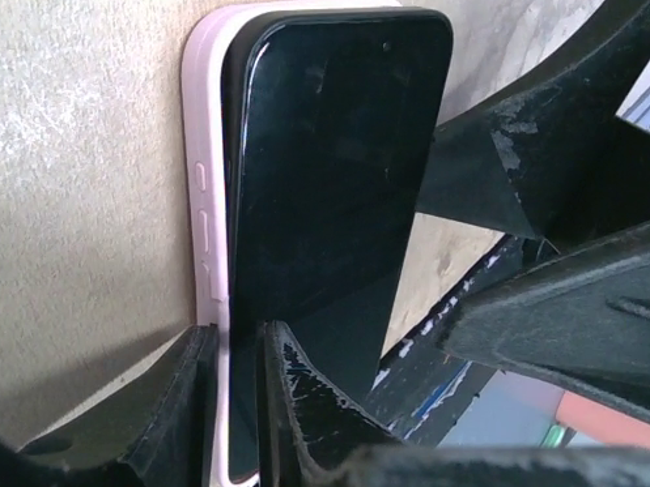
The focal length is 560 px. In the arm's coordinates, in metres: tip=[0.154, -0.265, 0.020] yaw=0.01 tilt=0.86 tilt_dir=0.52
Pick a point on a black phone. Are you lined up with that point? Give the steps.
Black phone: pixel (335, 71)
Going straight down, the gripper lands at: (237, 332)
Gap right in the picture ≈ 0.027 m
Gap up in the picture ≈ 0.066 m
Picture right, in the arm's axes = (cos(yaw), sin(yaw)) = (cos(0.01), sin(0.01)) = (1.000, 0.010)
Picture up, in the arm's axes = (-sin(yaw), cos(yaw)) = (-0.010, 1.000)
Move = gap right × picture right + gap up × picture up = 0.027 × (1.000, 0.010) + 0.066 × (-0.010, 1.000) = (0.026, 0.066) m
New position = tip + move = (0.154, -0.265) + (0.026, 0.066) = (0.180, -0.199) m
Length of the move = √(0.026² + 0.066²) = 0.071 m
Lined up (within 0.02 m)? 0.071 ≥ 0.02, so no
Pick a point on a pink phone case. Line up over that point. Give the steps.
Pink phone case: pixel (216, 30)
Going straight down, the gripper lands at: (237, 332)
Gap right in the picture ≈ 0.000 m
Gap up in the picture ≈ 0.076 m
Picture right, in the arm's axes = (cos(yaw), sin(yaw)) = (cos(0.01), sin(0.01)) = (1.000, 0.010)
Picture up, in the arm's axes = (-sin(yaw), cos(yaw)) = (-0.010, 1.000)
Move = gap right × picture right + gap up × picture up = 0.000 × (1.000, 0.010) + 0.076 × (-0.010, 1.000) = (-0.001, 0.076) m
New position = tip + move = (0.154, -0.265) + (-0.001, 0.076) = (0.153, -0.189) m
Length of the move = √((-0.001)² + 0.076²) = 0.076 m
Lined up before moving (within 0.02 m)? 0.076 ≥ 0.02, so no
